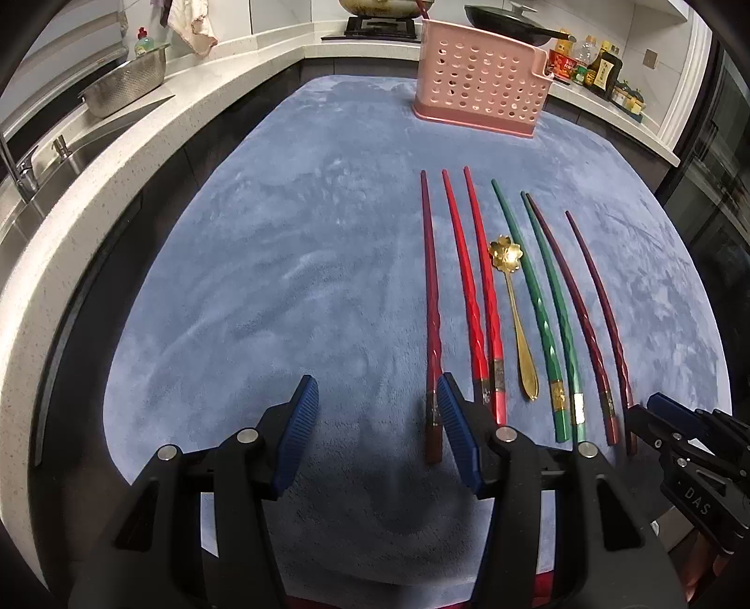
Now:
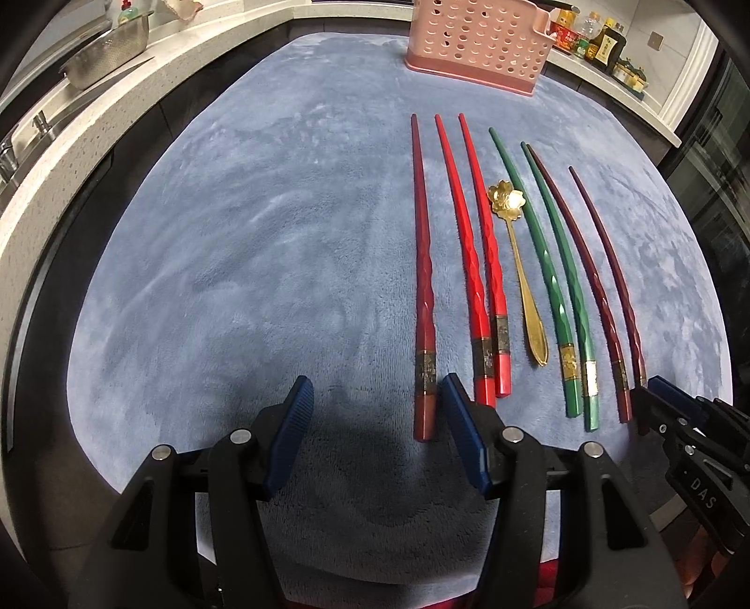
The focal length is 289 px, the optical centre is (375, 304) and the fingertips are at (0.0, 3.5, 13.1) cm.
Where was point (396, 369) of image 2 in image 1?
[411, 406]
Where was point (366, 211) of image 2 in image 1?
[383, 270]
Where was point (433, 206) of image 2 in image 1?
[441, 262]
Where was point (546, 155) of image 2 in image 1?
[544, 202]
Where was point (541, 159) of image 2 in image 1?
[539, 207]
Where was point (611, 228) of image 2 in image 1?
[604, 268]
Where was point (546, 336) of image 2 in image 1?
[538, 374]
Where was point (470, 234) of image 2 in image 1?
[473, 288]
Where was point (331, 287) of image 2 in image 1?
[355, 338]
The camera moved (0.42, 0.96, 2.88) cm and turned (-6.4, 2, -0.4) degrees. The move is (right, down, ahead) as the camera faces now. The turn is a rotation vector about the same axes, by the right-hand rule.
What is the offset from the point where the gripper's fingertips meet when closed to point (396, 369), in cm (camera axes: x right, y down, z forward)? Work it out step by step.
Match in image 1: (411, 406)
Lens distortion: small
Corrected for the turn = (411, 406) rotated by (6.4, -2, 0.4) degrees = (399, 371)
Disparity in x = 399 − 396 = 3 px, too small to triangulate
Estimated depth ≈ 12.7 cm
Right of the camera = (x − centre x) × depth / focal length = (396 − 375) × 12.7 / 289 = 0.9 cm
Down from the camera = (y − centre y) × depth / focal length = (369 − 304) × 12.7 / 289 = 2.9 cm
From the fingertips = (right, down, depth) − fingertips = (0.9, 2.9, 12.7) − (0.0, 3.5, 13.1) = (0.9, -0.6, -0.4) cm
If I closed now, would that point be between the fingertips? yes
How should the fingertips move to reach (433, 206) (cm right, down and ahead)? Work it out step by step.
Match in image 1: (441, 262)
Lens distortion: too large to triangulate
Estimated depth ≈ 16.8 cm
Right of the camera ≈ 3.5 cm
Down from the camera ≈ -6.0 cm
From the fingertips = (right, down, depth) − fingertips = (3.5, -6.0, 16.8) − (0.0, 3.5, 13.1) = (3.5, -9.5, 3.7) cm
If I closed now, would that point be between the fingertips? no
